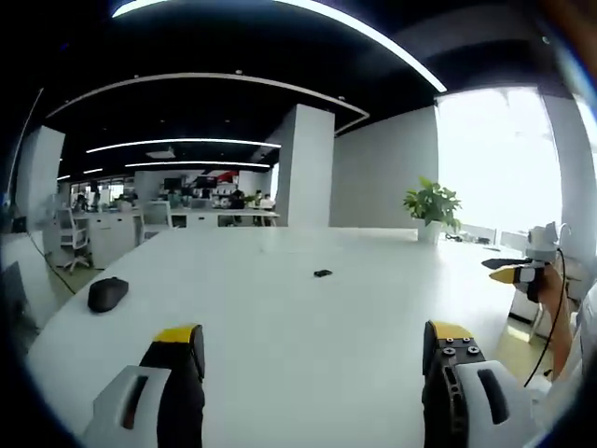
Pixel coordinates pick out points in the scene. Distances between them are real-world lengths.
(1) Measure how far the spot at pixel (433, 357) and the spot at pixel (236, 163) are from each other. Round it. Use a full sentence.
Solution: The distance of the spot at pixel (433, 357) from the spot at pixel (236, 163) is about 613cm.
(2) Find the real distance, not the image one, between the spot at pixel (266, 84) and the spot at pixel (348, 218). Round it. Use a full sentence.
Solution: Measured point to point, the spot at pixel (266, 84) and the spot at pixel (348, 218) are 303cm apart.
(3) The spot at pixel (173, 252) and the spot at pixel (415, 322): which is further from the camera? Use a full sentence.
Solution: Out of the spot at pixel (173, 252) and the spot at pixel (415, 322), the one further from the camera is the spot at pixel (173, 252).
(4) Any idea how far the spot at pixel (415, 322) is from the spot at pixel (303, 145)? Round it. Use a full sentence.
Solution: Measured in 3D, the distance from the spot at pixel (415, 322) to the spot at pixel (303, 145) is 370cm.
